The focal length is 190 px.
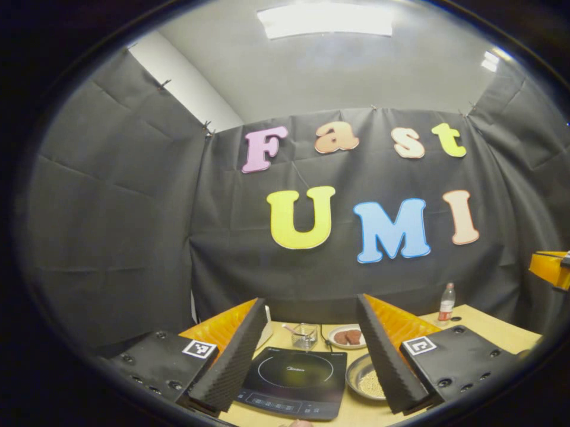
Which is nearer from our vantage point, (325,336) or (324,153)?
(325,336)

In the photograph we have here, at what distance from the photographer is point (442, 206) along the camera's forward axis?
2.476ft

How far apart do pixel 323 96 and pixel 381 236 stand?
255.4 cm

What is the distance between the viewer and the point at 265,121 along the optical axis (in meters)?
1.290

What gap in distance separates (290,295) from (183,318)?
2.134 ft

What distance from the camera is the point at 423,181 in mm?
830

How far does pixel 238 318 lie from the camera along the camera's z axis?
114 millimetres

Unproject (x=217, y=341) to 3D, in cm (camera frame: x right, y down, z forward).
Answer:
(-4.1, 8.1, 7.9)

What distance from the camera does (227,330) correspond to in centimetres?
9.5

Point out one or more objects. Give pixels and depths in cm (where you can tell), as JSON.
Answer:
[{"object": "plastic bottle", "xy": [446, 303], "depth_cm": 48.9}, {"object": "shallow metal pot", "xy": [367, 379]}, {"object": "small glass container", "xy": [304, 335]}, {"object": "black induction cooktop", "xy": [293, 374]}, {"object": "wooden table", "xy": [490, 329]}]

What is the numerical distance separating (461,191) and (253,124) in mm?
1518

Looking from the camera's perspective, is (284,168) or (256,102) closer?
(284,168)

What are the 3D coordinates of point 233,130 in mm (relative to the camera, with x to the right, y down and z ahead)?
(-425, -745, 1350)

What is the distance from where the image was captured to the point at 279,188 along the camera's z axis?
3.453ft

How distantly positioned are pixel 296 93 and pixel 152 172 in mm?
2473

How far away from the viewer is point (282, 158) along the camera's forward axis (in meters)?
1.121

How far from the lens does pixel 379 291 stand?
29.55 inches
